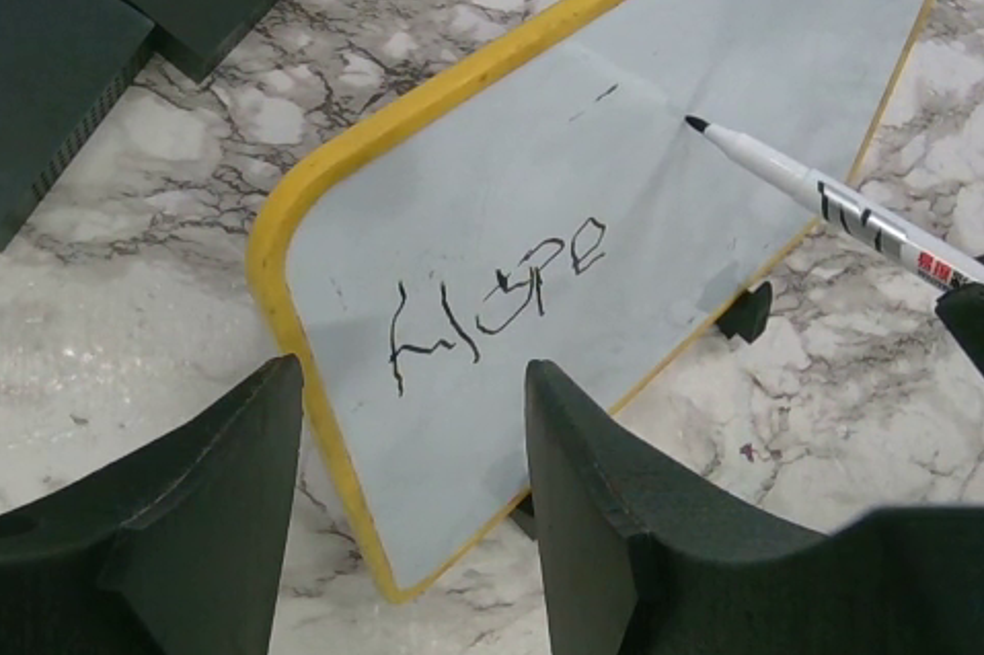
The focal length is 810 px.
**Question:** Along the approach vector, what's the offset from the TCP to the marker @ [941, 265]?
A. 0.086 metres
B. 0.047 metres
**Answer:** B. 0.047 metres

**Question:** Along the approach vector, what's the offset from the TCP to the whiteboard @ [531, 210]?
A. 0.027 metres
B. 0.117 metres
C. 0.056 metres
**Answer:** C. 0.056 metres

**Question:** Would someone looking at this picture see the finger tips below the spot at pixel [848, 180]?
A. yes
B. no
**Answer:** A. yes

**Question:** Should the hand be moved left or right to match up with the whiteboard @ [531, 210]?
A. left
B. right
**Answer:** B. right

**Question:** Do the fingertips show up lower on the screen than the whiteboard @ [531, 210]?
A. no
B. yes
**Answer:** B. yes

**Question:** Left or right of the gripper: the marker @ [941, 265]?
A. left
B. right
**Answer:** B. right

